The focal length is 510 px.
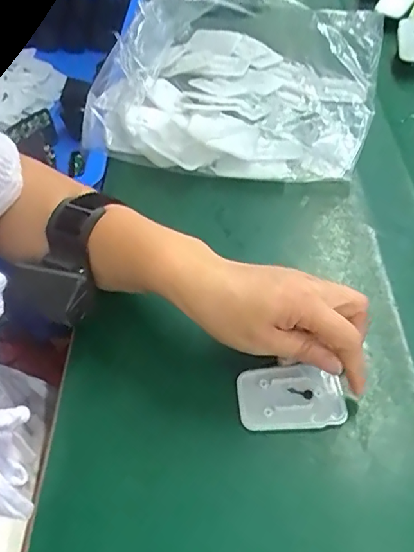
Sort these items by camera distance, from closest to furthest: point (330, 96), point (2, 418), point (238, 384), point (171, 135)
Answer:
point (2, 418), point (238, 384), point (171, 135), point (330, 96)

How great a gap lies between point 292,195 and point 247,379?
0.651ft

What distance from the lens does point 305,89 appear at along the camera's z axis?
541 millimetres

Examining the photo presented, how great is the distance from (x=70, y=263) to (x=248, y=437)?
0.167 metres

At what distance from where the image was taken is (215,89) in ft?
1.816

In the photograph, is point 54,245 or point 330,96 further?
point 330,96

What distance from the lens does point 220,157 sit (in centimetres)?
47.4

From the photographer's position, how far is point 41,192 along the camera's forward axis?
1.192ft

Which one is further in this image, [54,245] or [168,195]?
[168,195]

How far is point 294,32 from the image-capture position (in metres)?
0.585

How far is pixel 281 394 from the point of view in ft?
1.120

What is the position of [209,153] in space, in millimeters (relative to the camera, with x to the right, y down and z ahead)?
(3, -113, 471)

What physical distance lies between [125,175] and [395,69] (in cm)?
34.3

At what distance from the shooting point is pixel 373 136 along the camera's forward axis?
0.552m

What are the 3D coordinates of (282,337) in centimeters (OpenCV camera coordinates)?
(4.7, 3.8, 31.7)

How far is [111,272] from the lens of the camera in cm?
34.3

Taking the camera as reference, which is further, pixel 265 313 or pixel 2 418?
pixel 265 313

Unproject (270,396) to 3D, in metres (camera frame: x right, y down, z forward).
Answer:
(0.042, 0.080, 0.341)

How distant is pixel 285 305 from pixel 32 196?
195mm

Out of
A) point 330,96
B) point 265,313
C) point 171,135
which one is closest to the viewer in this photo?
point 265,313

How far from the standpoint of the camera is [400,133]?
1.728ft

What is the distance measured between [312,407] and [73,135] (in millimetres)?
523

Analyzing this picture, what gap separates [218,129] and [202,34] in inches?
7.99
